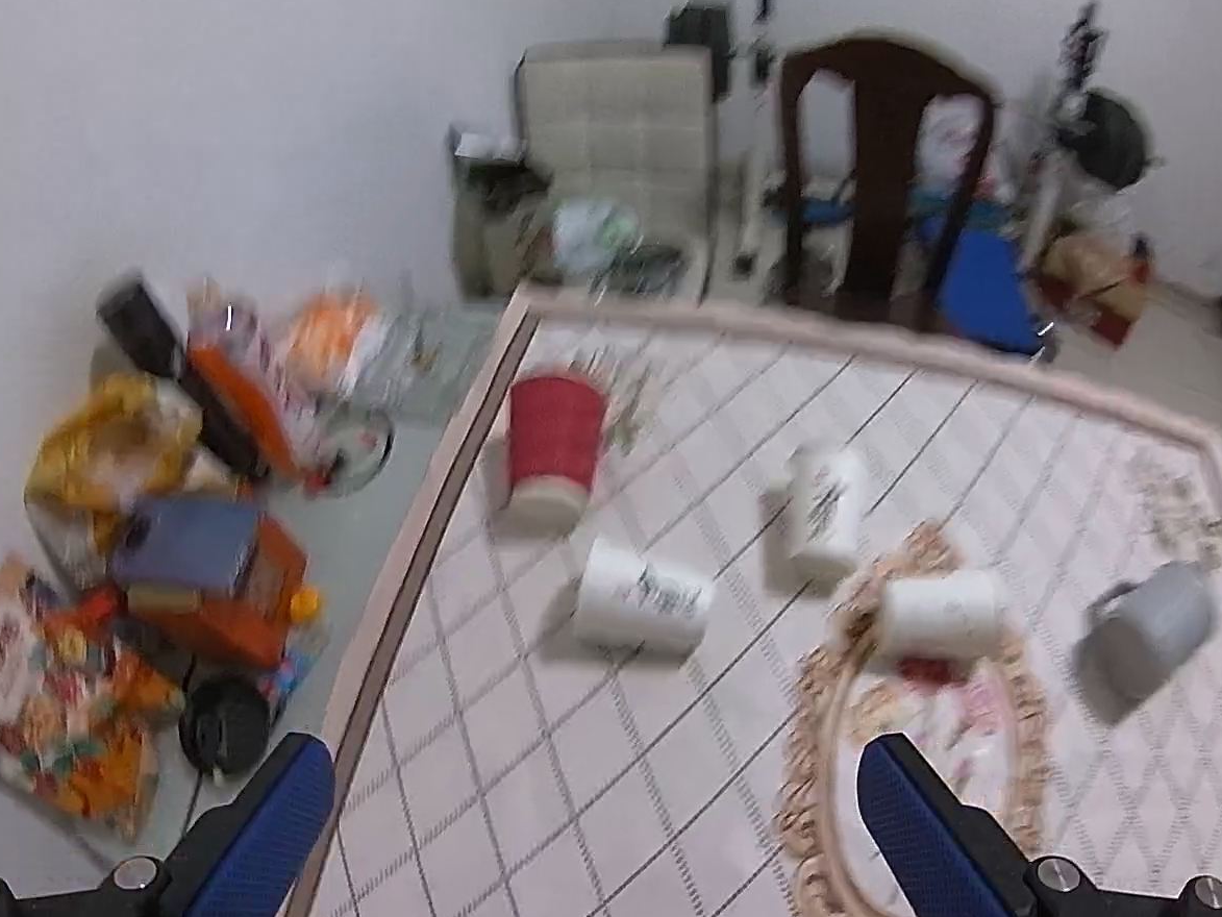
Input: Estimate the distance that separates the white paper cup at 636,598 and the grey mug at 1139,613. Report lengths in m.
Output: 0.397 m.
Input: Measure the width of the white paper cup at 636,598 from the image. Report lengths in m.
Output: 0.062 m.
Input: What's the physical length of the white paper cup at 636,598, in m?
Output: 0.088 m.
